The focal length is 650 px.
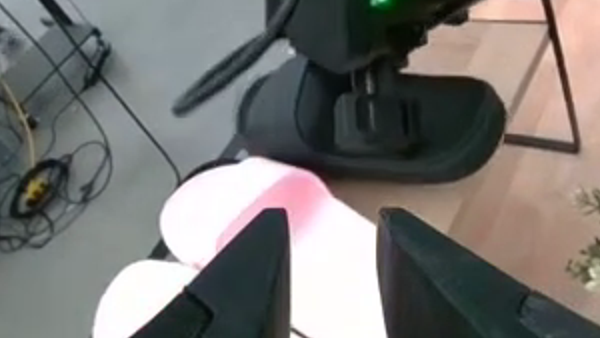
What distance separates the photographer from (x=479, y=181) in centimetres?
45.6

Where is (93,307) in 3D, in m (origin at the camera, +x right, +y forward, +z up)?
(-0.646, 2.023, -0.427)

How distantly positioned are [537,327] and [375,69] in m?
0.347

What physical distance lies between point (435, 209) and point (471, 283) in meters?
0.378

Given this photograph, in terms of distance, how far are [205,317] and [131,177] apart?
2.374 m

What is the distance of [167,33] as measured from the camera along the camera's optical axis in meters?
2.902

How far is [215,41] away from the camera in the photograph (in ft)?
8.830

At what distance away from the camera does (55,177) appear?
2.567 m

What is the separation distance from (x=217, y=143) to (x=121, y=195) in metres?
0.402

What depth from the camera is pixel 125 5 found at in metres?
3.310

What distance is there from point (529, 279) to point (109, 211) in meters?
1.948

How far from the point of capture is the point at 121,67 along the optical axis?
2.904m

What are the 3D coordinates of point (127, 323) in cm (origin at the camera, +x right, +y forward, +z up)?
(-11.2, 42.0, -9.9)

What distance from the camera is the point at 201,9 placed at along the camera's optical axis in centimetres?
291.8

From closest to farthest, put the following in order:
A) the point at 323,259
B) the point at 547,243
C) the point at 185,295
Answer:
the point at 185,295 → the point at 323,259 → the point at 547,243

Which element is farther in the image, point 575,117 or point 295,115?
point 575,117

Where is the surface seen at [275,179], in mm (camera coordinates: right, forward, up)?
(-18, 445, -6)

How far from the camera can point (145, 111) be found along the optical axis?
101.95 inches

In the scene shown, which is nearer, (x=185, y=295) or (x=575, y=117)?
(x=185, y=295)

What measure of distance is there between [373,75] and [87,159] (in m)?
2.331

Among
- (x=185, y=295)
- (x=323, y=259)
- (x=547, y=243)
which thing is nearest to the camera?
(x=185, y=295)

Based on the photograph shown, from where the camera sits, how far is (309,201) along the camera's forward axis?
0.448 m
